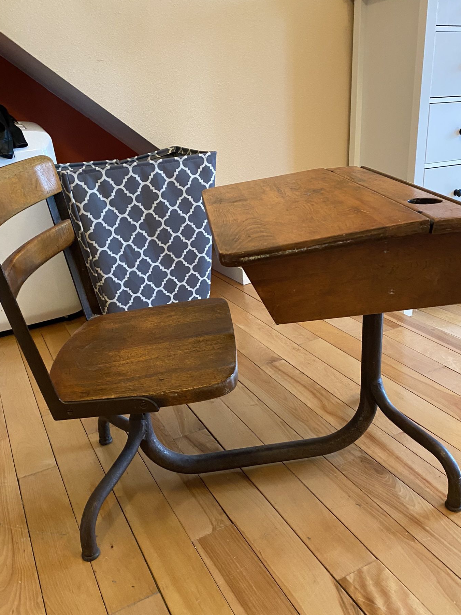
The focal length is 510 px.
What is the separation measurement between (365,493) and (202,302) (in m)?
0.64

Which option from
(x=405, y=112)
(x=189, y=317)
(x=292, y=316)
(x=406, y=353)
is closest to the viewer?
(x=292, y=316)

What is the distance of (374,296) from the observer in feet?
3.12

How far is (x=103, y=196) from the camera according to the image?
1.90 meters

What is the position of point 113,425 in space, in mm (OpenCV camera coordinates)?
(-362, 366, 1564)

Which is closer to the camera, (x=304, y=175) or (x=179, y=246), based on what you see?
(x=304, y=175)

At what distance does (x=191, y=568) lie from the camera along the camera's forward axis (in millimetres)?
1095

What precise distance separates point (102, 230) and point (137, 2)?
3.10 feet

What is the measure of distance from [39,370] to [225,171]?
170 cm

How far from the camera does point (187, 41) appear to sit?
2.19 meters

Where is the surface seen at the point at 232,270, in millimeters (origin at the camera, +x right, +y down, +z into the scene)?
(13, -201, 2779)

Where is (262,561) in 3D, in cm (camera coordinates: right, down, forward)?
(7, 55, 109)

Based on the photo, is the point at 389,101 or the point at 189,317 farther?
the point at 389,101

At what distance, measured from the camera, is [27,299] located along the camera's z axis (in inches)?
88.7

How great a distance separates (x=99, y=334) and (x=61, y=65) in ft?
4.32

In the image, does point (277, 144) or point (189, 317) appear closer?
point (189, 317)

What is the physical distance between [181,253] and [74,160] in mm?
959

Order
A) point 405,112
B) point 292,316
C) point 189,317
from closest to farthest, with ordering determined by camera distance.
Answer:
point 292,316 → point 189,317 → point 405,112

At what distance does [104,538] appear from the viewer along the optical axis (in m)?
1.19

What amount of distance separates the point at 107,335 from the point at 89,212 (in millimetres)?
810

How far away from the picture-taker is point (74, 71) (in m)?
2.03

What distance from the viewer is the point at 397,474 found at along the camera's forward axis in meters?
1.30

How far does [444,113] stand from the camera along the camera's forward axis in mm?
2111
